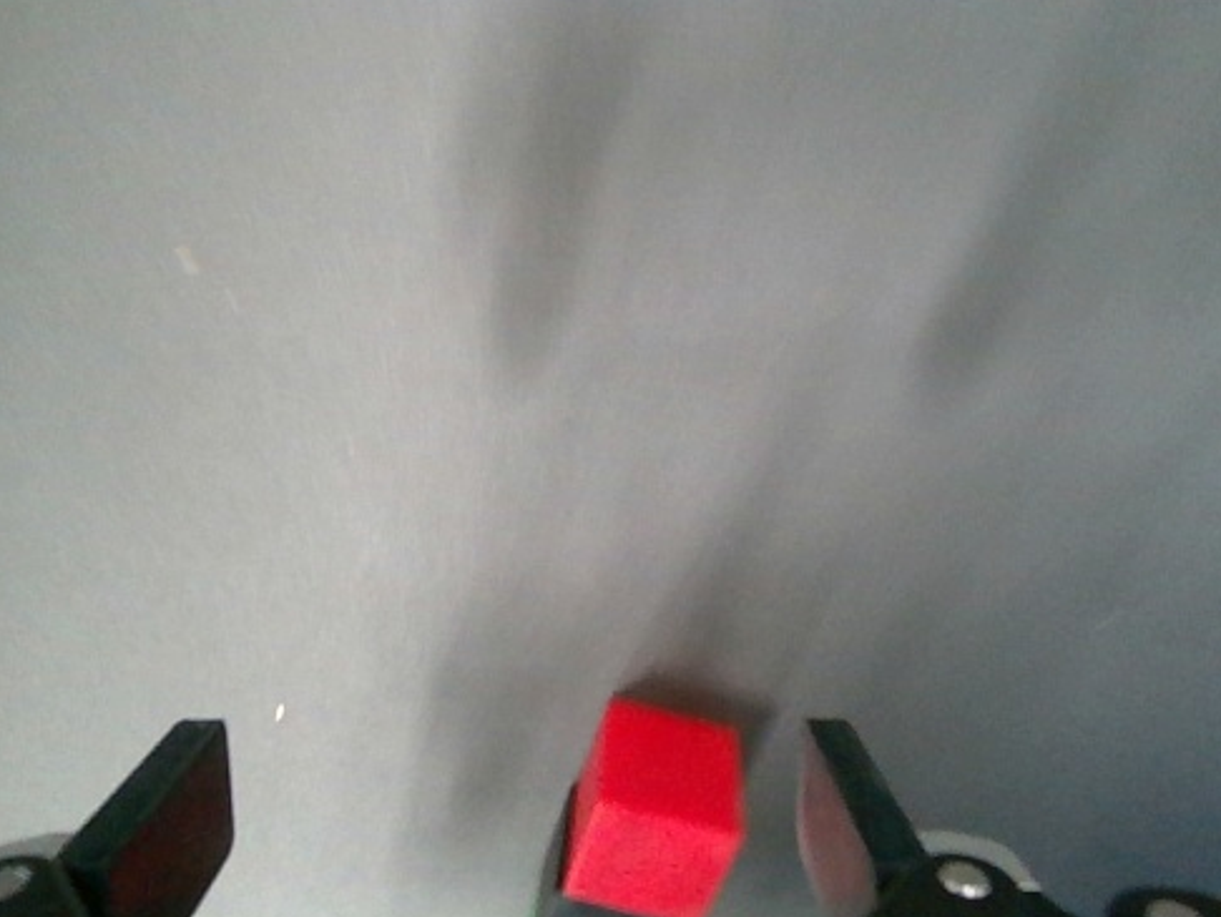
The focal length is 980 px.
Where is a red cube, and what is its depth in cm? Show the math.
Location: (656, 830)
Opposite edges: (633, 912), (685, 718)
Apparent size = √((685 - 633)² + (912 - 718)²) = 201 px
Actual size ≈ 4.7 cm
Depth = focal length · actual size / apparent size = 980 · 4.7 / 201 = 22.9 cm
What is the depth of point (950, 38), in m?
0.188
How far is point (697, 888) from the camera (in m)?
0.226
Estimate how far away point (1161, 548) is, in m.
0.227
